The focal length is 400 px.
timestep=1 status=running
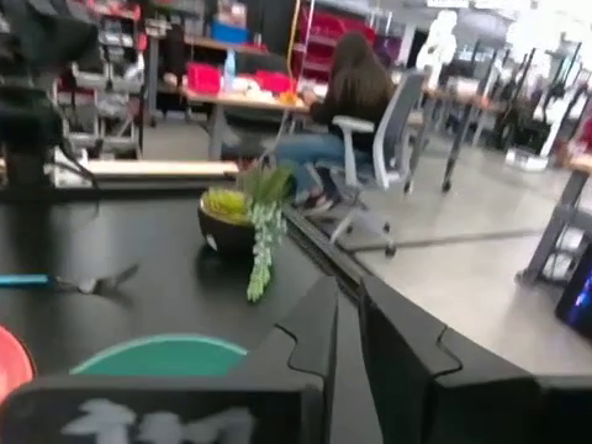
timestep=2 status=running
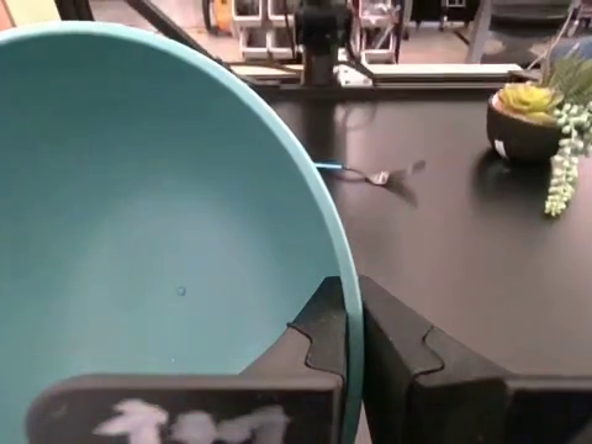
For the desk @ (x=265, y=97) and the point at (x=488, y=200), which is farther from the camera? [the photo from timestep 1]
The point at (x=488, y=200).
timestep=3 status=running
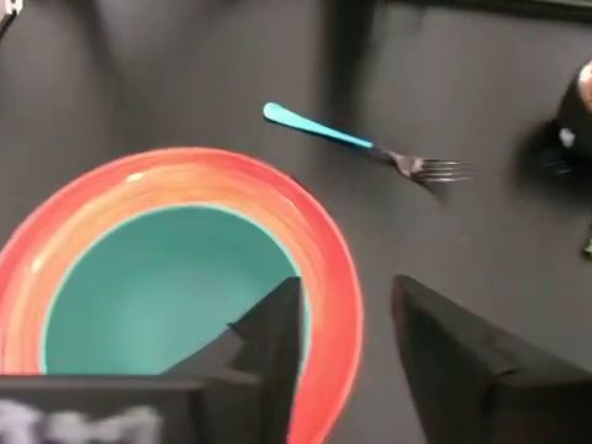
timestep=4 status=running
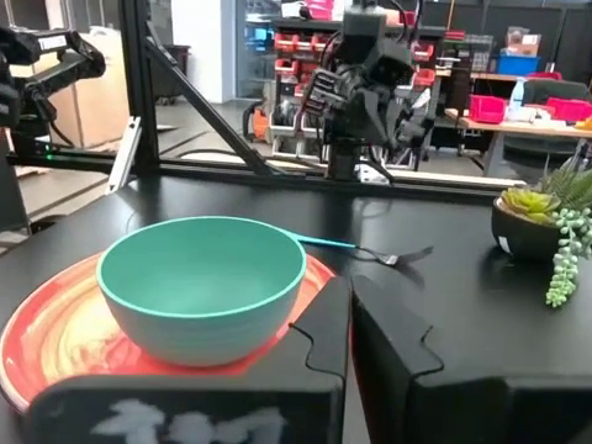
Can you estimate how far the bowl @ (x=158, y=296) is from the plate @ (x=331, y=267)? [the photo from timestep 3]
0.12 m.
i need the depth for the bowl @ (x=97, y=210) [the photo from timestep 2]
0.14 m.
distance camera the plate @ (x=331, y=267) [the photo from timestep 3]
0.30 m.
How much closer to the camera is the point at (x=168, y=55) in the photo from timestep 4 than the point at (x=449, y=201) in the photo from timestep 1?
2.92 m.
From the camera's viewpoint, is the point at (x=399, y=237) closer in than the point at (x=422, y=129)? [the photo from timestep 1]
Yes.
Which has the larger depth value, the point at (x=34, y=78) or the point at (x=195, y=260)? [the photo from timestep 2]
The point at (x=195, y=260).
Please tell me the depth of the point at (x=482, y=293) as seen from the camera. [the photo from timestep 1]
2.20 m.
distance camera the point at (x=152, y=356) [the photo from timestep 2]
0.15 m.
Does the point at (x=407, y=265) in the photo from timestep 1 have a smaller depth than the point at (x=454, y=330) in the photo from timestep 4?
No.
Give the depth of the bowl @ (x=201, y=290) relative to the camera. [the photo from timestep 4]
0.34 m.
